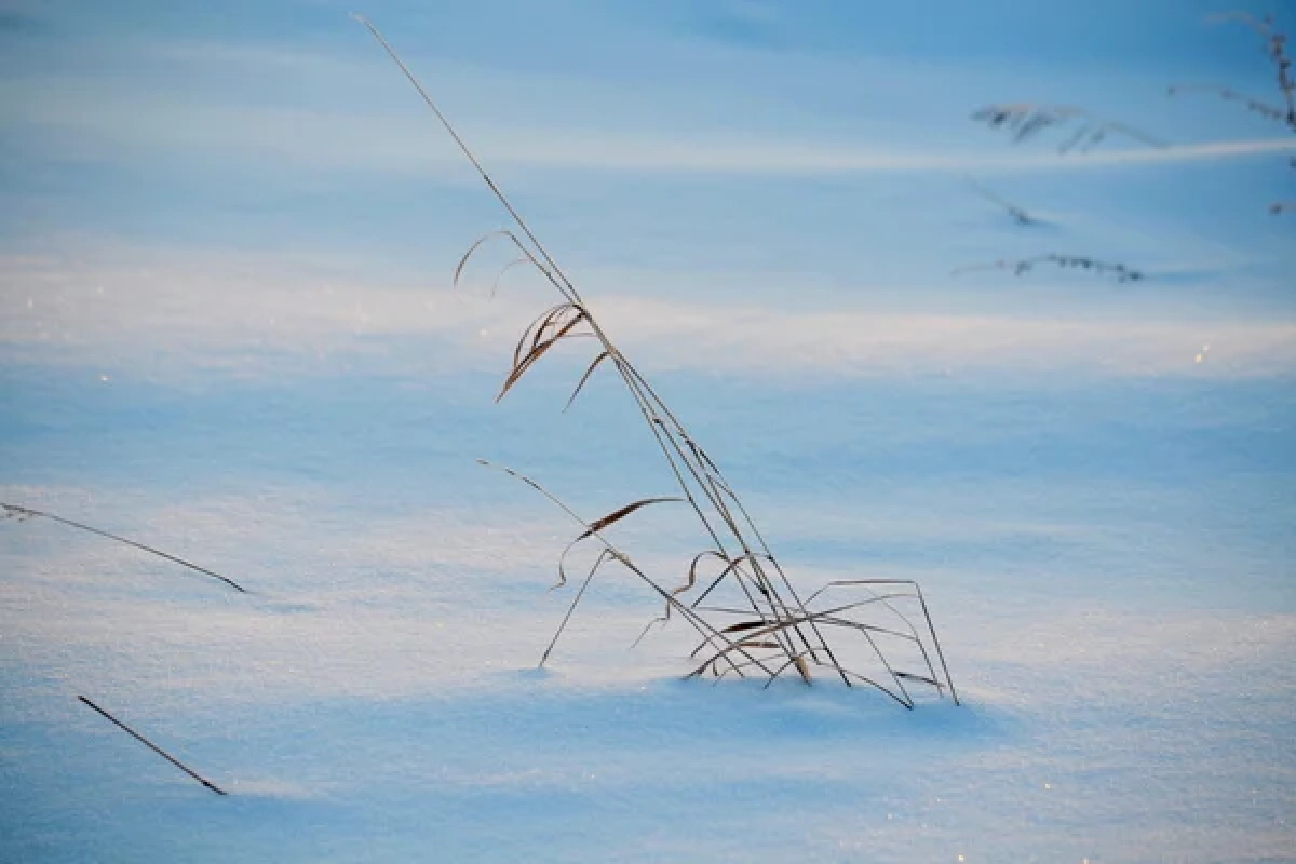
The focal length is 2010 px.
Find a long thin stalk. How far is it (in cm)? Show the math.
Location: (154, 746)
Endpoints: (78, 696), (227, 793)
Size in pixels = √((227 − 78)² + (793 − 696)²) = 178 px
Actual size ≈ 10.7 cm
Distance = focal length × actual size ÷ size in pixels = 2010 × 10.7 ÷ 178 = 120.8 cm
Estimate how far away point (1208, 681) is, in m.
1.343
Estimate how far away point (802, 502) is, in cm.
164.9
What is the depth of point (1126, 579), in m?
1.505
